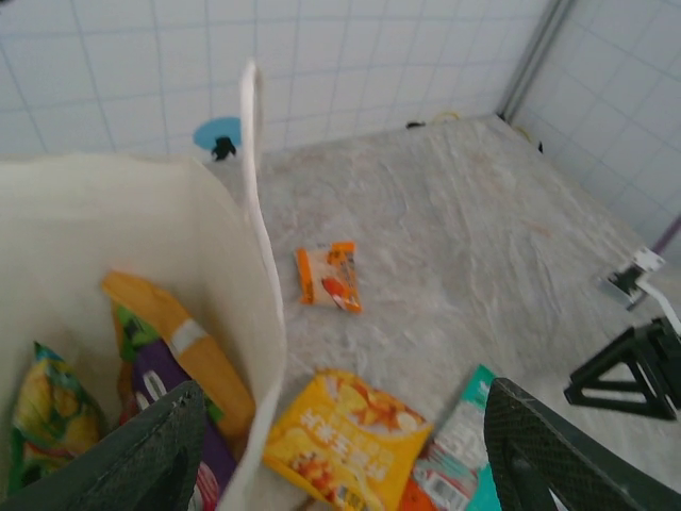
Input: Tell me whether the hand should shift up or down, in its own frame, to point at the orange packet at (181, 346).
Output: down
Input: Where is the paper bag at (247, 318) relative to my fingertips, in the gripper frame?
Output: left: 2.4 inches / down: 3.2 inches / forward: 5.7 inches
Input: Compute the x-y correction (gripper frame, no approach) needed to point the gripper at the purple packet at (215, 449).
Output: left: 3.2 inches / down: 6.2 inches
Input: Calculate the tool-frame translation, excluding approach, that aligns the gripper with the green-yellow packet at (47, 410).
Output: left: 8.1 inches / down: 6.1 inches
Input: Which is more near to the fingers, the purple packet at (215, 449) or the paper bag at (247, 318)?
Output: the paper bag
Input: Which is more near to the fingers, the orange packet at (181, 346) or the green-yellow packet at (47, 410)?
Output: the orange packet
